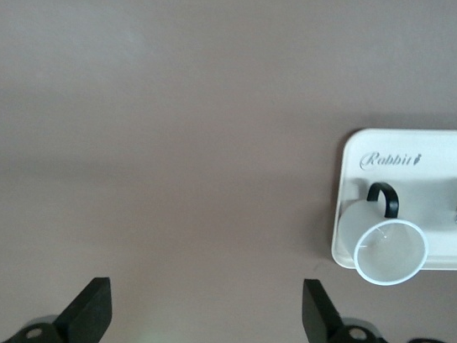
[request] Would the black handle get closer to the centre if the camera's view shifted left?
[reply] no
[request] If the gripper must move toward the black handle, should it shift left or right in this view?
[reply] right
